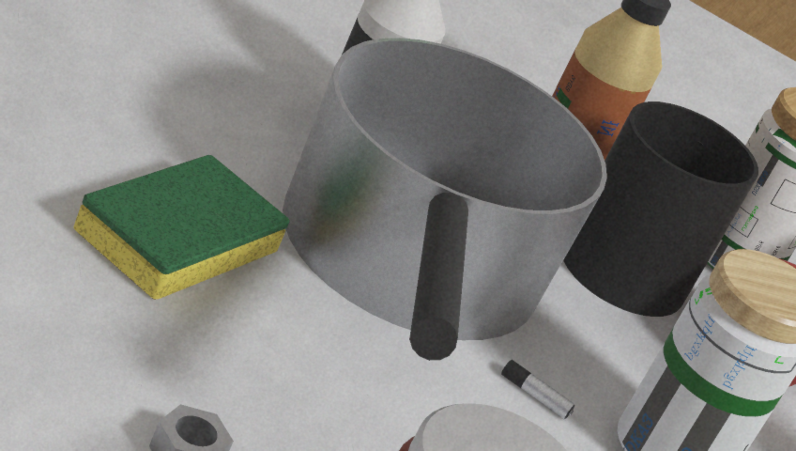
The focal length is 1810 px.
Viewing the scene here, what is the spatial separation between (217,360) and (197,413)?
6.9cm

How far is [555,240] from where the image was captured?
1012mm

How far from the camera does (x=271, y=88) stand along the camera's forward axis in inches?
46.56

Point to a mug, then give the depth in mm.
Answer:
[661,209], 1086 mm

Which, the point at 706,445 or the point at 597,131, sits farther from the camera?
the point at 597,131

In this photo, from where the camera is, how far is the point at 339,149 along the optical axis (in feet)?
3.289

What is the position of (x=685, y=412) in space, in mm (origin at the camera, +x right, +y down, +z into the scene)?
(153, 99, 962)

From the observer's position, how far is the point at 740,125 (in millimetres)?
1408

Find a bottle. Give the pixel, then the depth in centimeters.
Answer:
(614,69), 117.6 centimeters

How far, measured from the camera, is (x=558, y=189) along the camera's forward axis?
1103 millimetres

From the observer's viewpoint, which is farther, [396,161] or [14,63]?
[14,63]

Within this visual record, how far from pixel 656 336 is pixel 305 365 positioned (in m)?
0.259

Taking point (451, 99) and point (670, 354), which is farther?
point (451, 99)

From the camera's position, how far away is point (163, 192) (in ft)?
3.272

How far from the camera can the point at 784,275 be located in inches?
37.90

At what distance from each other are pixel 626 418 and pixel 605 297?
0.453ft

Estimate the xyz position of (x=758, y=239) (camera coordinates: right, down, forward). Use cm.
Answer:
(23.5, 0.9, 118.0)

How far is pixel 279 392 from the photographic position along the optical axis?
0.935 m
